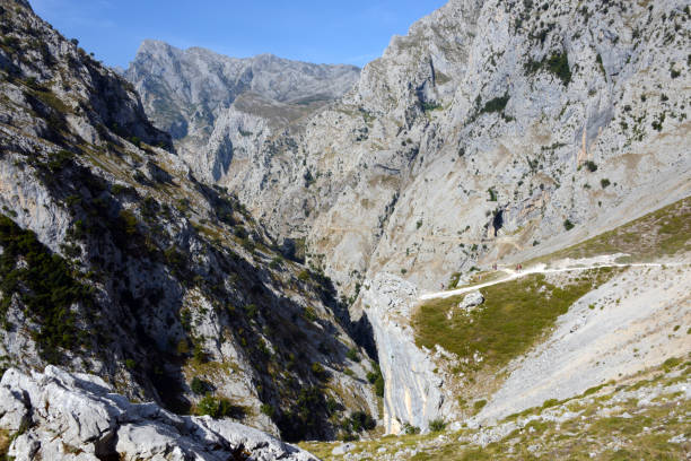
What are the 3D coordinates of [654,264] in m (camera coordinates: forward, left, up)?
(52.22, -43.14, -4.81)

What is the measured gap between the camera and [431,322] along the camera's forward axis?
61219 millimetres

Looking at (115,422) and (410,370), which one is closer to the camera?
(115,422)

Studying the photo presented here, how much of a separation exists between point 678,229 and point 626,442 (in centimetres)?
5908

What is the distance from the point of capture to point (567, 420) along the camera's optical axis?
2844cm

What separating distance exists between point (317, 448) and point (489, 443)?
72.8 ft

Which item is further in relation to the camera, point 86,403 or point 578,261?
point 578,261

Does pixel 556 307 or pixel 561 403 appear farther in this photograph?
pixel 556 307

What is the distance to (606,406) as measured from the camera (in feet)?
91.9

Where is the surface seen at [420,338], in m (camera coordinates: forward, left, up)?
(57.78, -11.61, -16.67)

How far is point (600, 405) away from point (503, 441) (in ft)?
25.7

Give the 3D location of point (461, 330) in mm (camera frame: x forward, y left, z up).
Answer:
(58000, -17956, -15504)

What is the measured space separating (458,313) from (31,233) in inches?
3092

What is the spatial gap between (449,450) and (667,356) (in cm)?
2057

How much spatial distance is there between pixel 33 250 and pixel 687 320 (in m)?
94.6

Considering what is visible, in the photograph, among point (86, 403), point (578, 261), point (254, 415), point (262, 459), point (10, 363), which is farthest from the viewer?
point (254, 415)

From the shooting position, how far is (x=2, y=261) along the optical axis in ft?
205

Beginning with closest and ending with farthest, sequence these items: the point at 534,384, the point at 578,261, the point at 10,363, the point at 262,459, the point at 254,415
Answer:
the point at 262,459, the point at 534,384, the point at 10,363, the point at 578,261, the point at 254,415

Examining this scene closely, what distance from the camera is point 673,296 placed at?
40.7 m

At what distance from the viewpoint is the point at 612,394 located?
2956 centimetres

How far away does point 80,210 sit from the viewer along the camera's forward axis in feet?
254

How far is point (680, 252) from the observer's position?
5422 cm

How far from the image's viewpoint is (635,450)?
21375 millimetres
